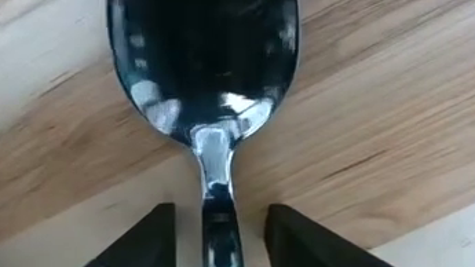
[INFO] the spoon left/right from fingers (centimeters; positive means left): +0.7
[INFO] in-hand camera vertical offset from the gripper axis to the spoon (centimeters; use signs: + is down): -4.7
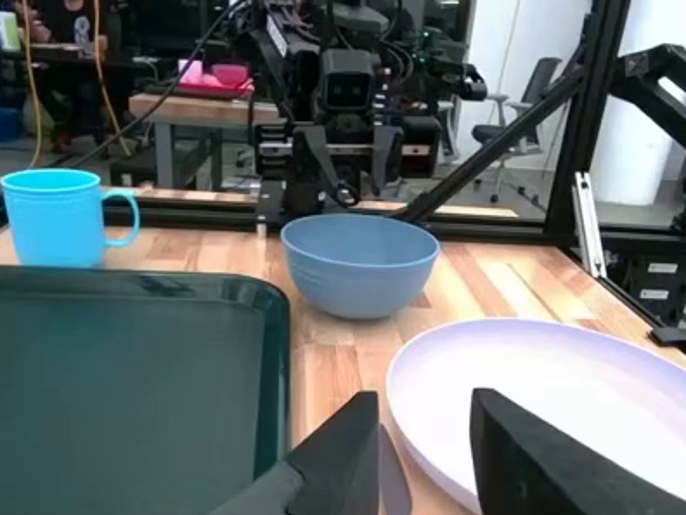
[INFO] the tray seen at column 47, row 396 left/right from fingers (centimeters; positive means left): +23.9
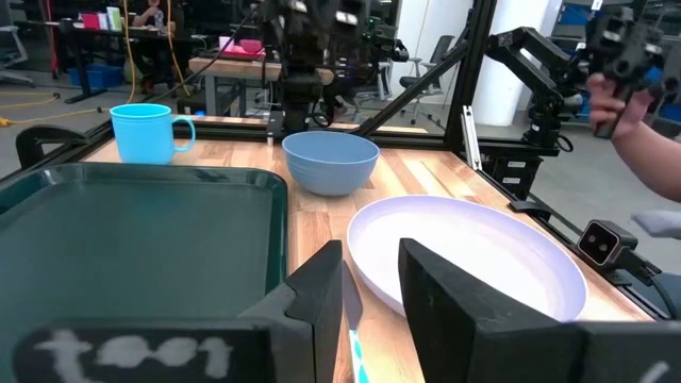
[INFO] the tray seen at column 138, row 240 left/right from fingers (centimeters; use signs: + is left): +24.1
